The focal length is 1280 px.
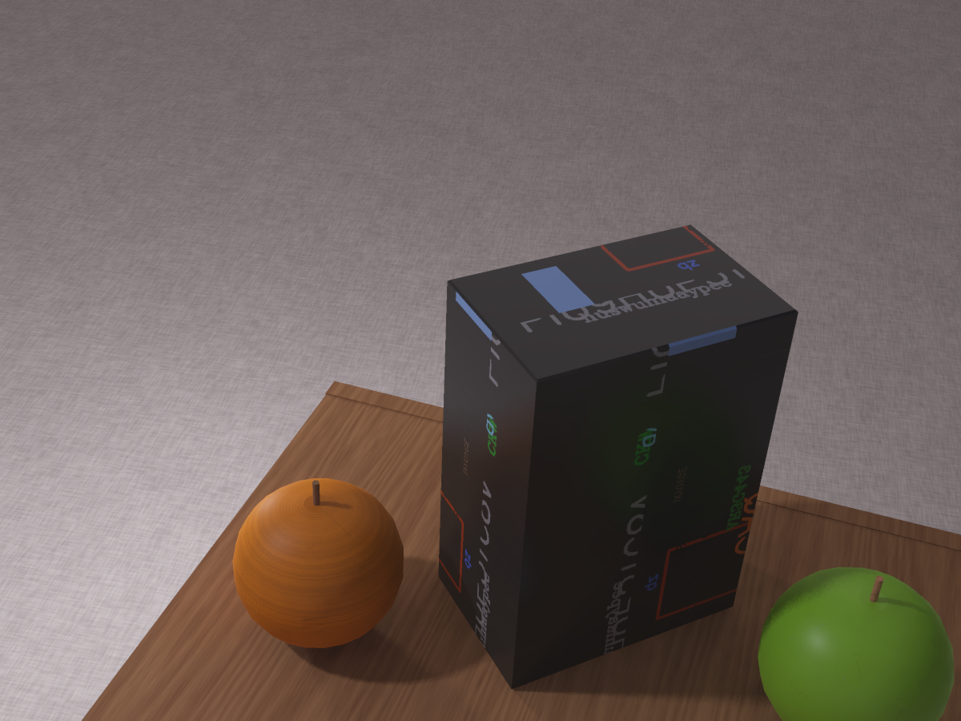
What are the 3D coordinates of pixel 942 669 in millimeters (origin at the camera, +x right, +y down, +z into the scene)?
(155, 104, 428)

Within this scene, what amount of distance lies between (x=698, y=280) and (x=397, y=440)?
7.78 inches

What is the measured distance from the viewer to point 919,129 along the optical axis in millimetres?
2105

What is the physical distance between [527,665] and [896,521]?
0.191 meters

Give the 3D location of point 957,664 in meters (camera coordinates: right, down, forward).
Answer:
(0.184, 0.117, 0.493)

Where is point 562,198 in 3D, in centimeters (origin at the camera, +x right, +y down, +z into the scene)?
(12.0, -23.6, 186.0)

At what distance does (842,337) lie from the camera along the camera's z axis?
1592 mm

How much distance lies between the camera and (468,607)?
0.495 meters

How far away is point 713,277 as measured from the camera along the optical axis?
1.458 feet

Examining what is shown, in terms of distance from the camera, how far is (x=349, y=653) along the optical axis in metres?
0.485

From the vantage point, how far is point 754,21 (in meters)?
2.481

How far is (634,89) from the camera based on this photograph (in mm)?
2191

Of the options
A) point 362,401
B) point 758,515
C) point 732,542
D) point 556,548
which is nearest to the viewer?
point 556,548

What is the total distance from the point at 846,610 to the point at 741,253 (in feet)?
4.462

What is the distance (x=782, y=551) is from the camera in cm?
54.0

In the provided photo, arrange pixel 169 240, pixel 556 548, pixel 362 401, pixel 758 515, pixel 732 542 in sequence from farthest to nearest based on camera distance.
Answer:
pixel 169 240 > pixel 362 401 > pixel 758 515 > pixel 732 542 > pixel 556 548

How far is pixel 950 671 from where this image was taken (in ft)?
1.423

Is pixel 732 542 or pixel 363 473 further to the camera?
pixel 363 473

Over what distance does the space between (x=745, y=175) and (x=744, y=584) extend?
149.9cm

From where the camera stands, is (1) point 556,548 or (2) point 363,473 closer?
(1) point 556,548

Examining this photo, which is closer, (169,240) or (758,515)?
(758,515)

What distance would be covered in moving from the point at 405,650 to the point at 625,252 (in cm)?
17.2

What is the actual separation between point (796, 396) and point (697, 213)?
43.8 centimetres
